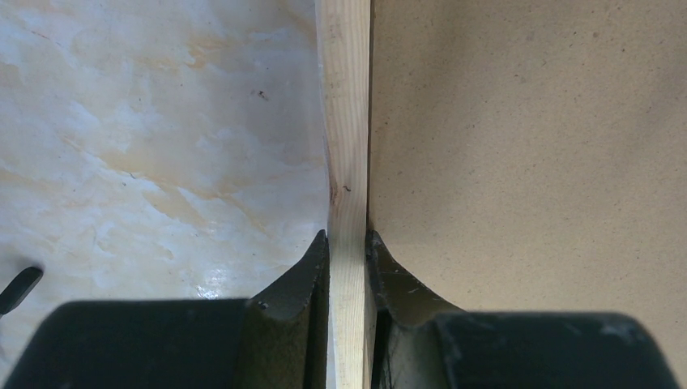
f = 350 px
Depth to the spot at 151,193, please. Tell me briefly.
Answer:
Looks like 15.3 cm.
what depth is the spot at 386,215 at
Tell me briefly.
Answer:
Roughly 15.1 cm.
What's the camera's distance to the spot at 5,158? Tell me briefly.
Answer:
Maybe 14.5 cm.
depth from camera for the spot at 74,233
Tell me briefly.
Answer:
Estimated at 16.6 cm.
